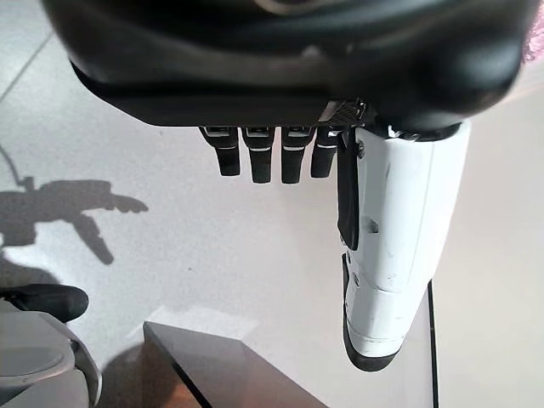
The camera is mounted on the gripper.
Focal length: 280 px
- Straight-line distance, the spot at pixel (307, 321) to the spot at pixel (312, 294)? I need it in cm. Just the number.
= 8.6
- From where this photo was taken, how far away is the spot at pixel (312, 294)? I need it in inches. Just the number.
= 36.7
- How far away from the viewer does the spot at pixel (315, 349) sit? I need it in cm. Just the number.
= 90.5
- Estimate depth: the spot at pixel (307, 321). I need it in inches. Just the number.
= 35.4
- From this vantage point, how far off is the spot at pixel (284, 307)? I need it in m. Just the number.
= 0.842
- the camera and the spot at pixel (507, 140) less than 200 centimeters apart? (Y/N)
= Y
